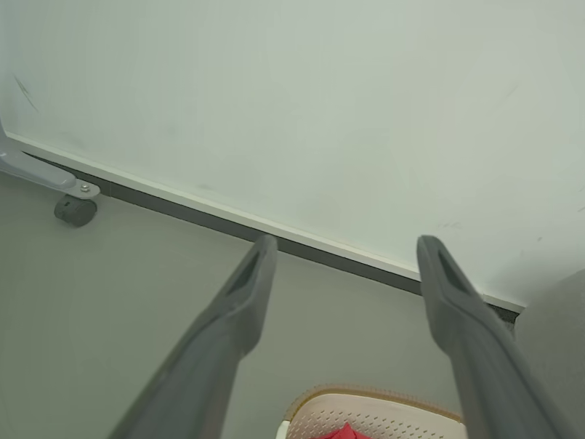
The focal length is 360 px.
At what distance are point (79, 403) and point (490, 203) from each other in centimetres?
71.8

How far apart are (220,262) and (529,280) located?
2.169 ft

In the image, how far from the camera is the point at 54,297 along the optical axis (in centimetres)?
57.0

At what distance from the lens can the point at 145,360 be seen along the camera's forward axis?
21.02 inches

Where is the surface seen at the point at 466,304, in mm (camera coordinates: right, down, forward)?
(42, 21, 78)

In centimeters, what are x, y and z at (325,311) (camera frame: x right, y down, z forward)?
(6.7, 18.2, 68.4)

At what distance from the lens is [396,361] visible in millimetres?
635

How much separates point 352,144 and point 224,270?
1.116 ft

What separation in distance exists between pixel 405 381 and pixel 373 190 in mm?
359

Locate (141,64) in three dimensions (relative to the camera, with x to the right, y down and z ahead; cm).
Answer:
(-23.9, -24.9, 60.2)

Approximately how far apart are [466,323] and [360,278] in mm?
714

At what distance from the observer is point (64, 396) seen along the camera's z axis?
473 mm

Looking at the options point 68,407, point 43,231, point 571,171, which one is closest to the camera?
point 68,407

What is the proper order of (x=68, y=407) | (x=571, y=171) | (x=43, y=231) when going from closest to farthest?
(x=68, y=407)
(x=571, y=171)
(x=43, y=231)

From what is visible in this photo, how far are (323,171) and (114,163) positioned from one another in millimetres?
398

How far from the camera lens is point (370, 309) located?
715mm

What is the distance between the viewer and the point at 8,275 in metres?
0.578

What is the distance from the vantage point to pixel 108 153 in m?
0.706

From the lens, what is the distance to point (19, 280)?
1.889ft

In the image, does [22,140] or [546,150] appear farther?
[22,140]

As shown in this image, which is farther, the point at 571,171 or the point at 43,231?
the point at 43,231

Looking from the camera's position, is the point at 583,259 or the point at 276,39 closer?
the point at 276,39

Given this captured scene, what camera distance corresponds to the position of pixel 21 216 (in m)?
0.664
